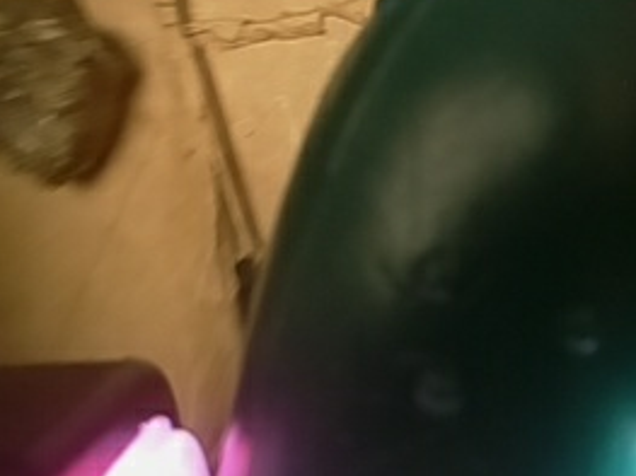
depth to the surface at x=204, y=288: 0.167 meters.
camera range to the surface at x=163, y=97: 0.160 meters.
lens-to-surface at x=97, y=187 distance: 0.166 meters.
